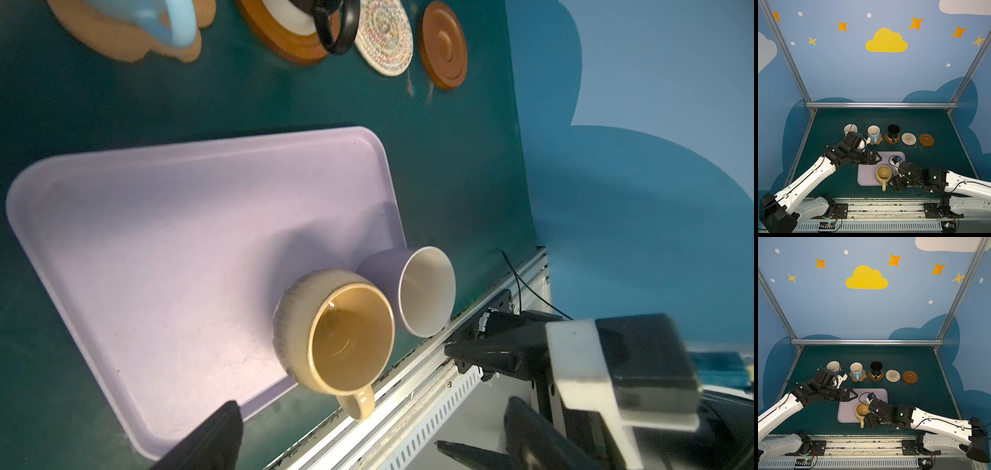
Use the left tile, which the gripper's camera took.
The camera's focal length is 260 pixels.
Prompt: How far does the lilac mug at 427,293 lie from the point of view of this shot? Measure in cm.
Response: It's roughly 31.4 cm from the lens.

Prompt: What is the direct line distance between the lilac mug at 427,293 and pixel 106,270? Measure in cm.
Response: roughly 28.4 cm

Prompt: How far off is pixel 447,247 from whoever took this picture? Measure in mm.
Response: 425 mm.

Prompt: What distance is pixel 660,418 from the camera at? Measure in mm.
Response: 106 mm from the camera.

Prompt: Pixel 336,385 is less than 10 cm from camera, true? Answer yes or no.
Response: No

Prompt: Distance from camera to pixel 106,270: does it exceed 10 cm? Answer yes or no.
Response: Yes

